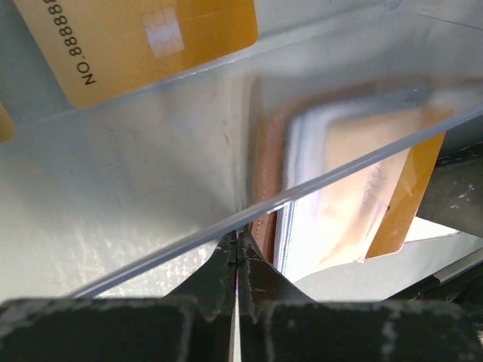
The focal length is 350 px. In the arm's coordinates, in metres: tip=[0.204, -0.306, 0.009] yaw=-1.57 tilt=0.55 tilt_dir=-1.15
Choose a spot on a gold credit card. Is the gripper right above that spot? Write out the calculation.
Gold credit card: at (116, 43)
Going straight down, the gripper lands at: (235, 234)
Offset right in the picture ≈ -0.033 m
Offset up in the picture ≈ 0.084 m
Picture right, in the arm's axes = (cos(yaw), sin(yaw)) = (cos(-1.57), sin(-1.57)) = (0.001, -1.000)
Picture up, in the arm's axes = (-sin(yaw), cos(yaw)) = (1.000, 0.001)
Move = offset right * picture right + offset up * picture up = -0.033 * (0.001, -1.000) + 0.084 * (1.000, 0.001) = (0.084, 0.033) m
Goal = tip + move = (0.204, -0.306) + (0.084, 0.033) = (0.288, -0.273) m
Distance to move = sqrt(0.084^2 + 0.033^2) = 0.090 m
Lined up (within 0.02 m)? 0.090 >= 0.02, so no
